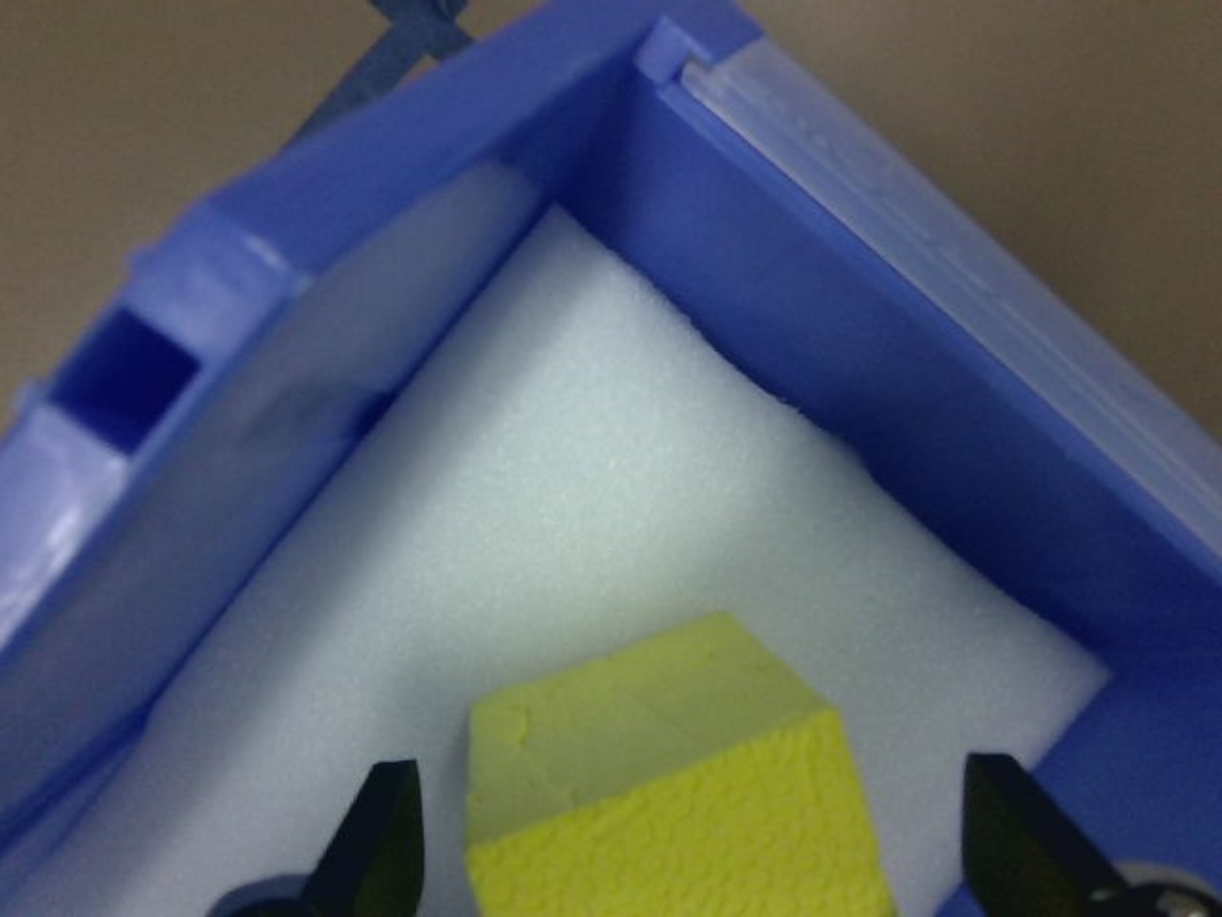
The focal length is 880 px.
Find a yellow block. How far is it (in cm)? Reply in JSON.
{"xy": [673, 774], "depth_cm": 13.0}
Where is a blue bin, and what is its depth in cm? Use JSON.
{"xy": [260, 335], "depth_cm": 7.7}
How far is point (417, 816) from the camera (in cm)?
14.0
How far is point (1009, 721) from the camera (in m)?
0.203
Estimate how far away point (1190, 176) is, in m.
0.239
